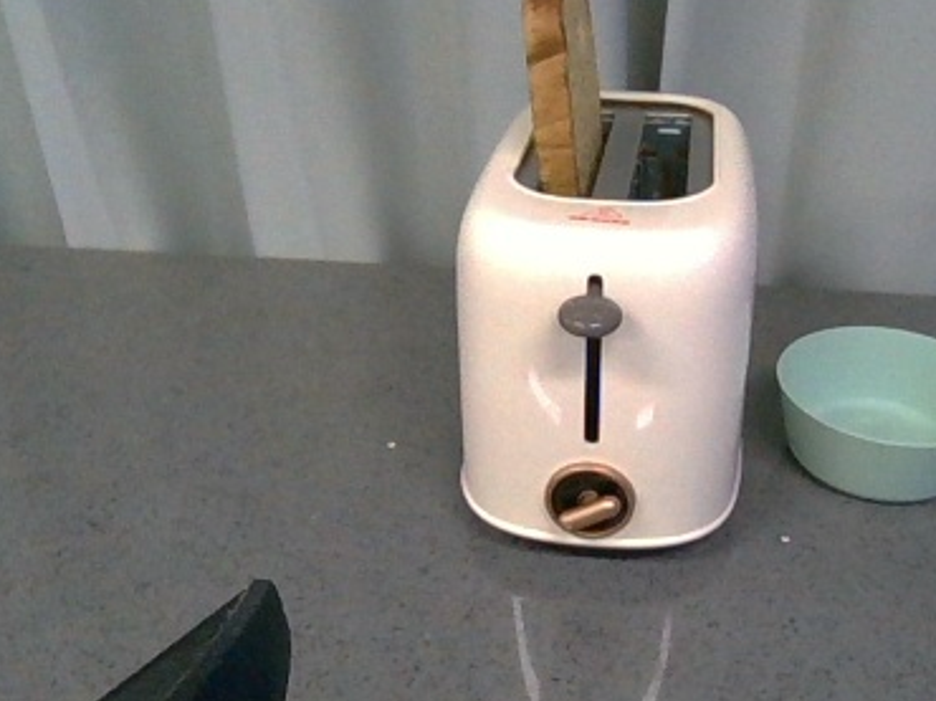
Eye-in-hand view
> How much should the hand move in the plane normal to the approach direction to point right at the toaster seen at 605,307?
left 0.3cm, then down 8.7cm
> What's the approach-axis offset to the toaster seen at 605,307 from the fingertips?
27.2cm
